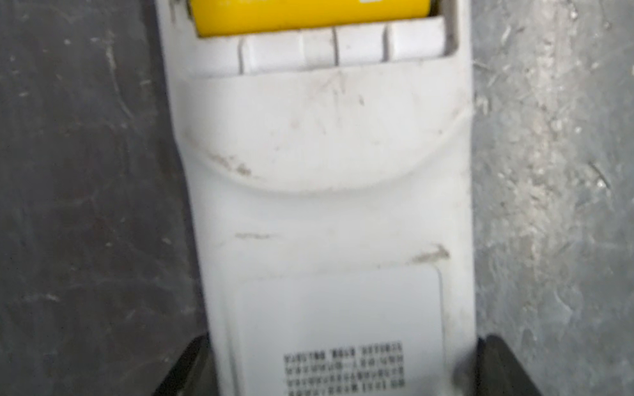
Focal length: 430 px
larger camera distance the spot at pixel (x=35, y=124) or the spot at pixel (x=193, y=81): spot at pixel (x=35, y=124)
depth reading for the remote control @ (x=337, y=214) (centimeters): 8
lens-to-spot at pixel (x=617, y=274) distance (centimeters): 10
the spot at pixel (x=587, y=233) observed depth (centimeters): 10
